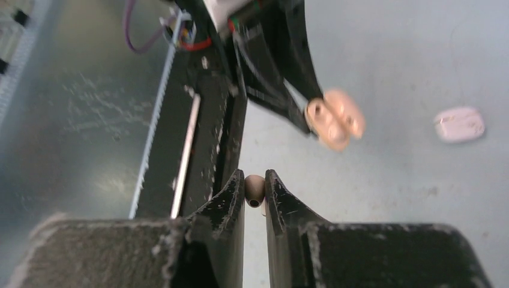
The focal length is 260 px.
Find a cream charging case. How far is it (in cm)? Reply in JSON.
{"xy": [458, 122], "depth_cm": 33.0}
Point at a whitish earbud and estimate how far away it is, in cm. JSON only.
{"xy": [255, 181], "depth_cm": 13.1}
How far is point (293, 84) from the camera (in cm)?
27.4
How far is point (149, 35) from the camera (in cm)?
50.2
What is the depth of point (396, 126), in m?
0.367
